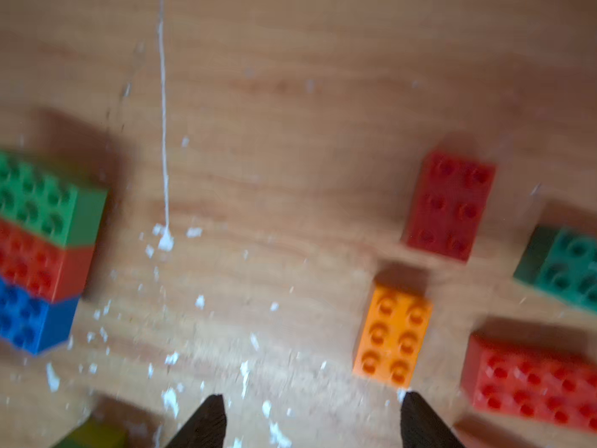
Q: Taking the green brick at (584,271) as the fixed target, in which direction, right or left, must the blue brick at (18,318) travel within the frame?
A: right
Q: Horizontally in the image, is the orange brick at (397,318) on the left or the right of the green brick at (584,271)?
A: left
